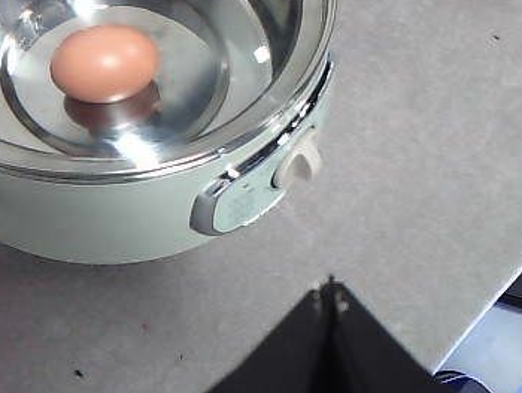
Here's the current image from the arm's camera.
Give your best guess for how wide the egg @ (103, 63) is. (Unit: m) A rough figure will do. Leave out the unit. 0.05
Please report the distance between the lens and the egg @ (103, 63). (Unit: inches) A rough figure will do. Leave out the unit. 16
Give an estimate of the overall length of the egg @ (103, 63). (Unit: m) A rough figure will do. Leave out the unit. 0.06
